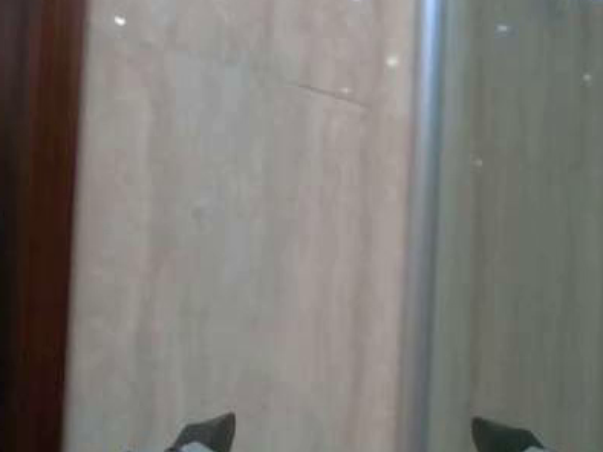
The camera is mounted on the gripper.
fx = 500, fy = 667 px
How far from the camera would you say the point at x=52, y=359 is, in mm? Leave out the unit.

591

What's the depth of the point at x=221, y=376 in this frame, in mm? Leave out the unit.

688

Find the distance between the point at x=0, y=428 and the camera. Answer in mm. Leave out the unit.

579

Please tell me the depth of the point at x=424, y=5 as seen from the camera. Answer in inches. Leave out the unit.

33.3

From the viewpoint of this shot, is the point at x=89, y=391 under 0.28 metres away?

nope

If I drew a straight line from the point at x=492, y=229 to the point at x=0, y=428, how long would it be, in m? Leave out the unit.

0.686

